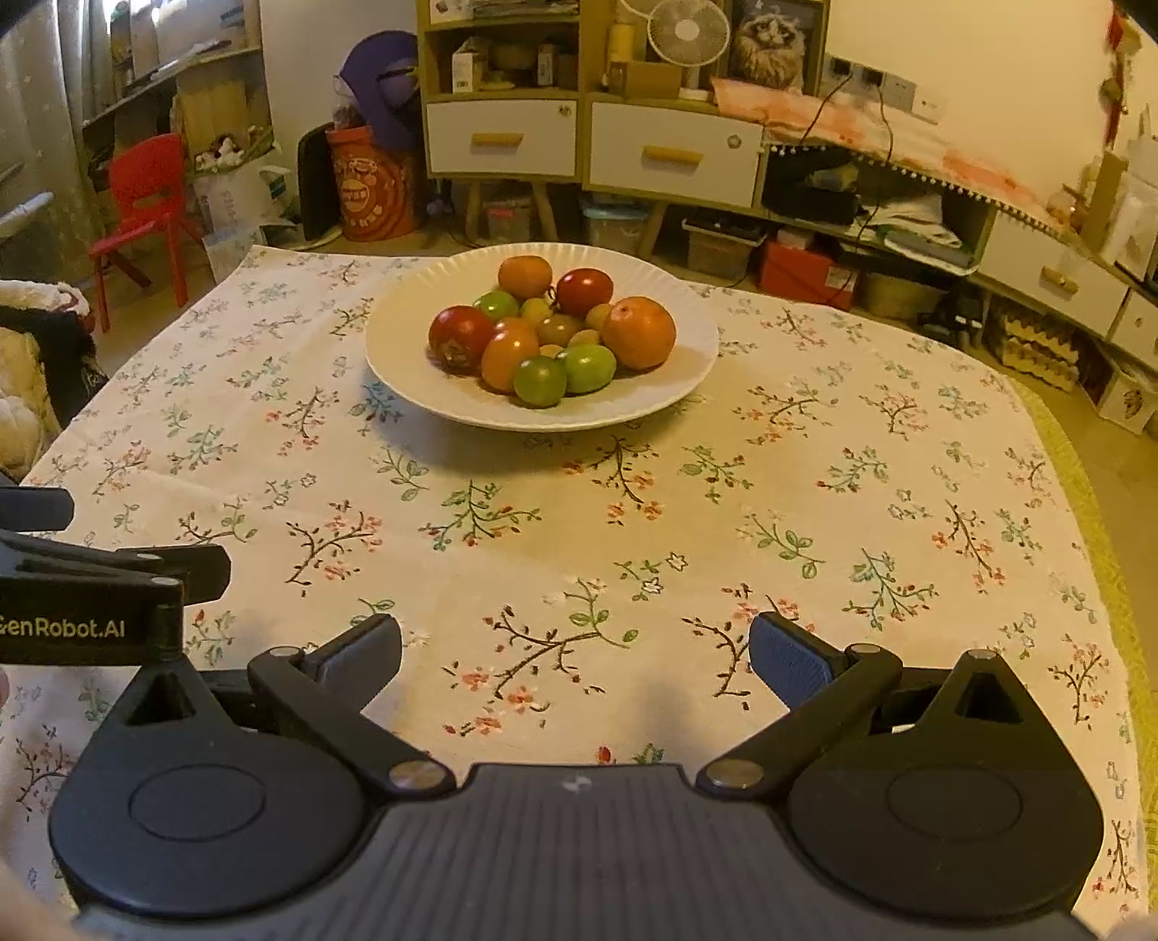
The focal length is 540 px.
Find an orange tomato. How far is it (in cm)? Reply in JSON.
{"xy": [509, 357], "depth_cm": 28.5}
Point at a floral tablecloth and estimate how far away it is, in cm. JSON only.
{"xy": [652, 522], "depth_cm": 25.7}
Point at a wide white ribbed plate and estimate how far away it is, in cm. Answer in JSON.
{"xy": [406, 363], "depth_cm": 29.0}
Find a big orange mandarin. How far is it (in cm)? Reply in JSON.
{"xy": [639, 331], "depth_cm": 28.5}
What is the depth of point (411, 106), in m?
1.046
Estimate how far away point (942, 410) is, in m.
0.323
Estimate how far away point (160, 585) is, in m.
0.106
